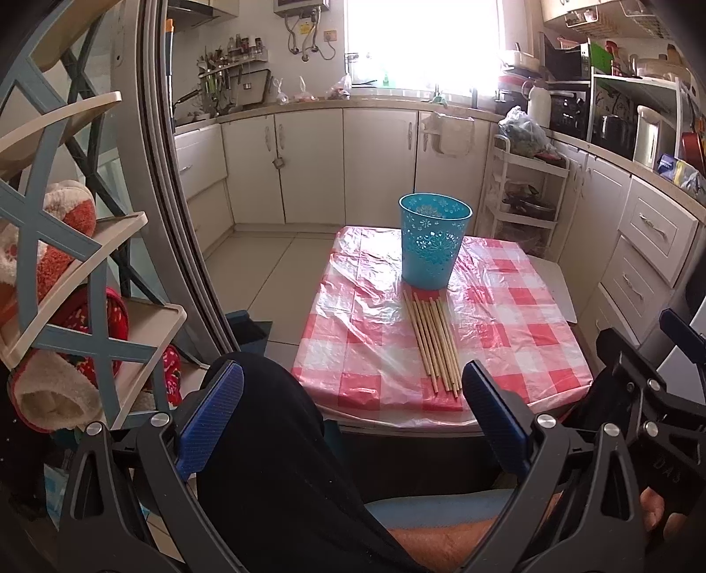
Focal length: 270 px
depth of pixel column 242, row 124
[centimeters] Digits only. 122.0
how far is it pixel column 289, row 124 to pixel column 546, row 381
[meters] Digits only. 1.471
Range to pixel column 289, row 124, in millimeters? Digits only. 1213
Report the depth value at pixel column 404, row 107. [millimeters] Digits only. 1089
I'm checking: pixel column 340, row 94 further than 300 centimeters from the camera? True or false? False.
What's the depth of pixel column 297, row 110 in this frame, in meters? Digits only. 1.163
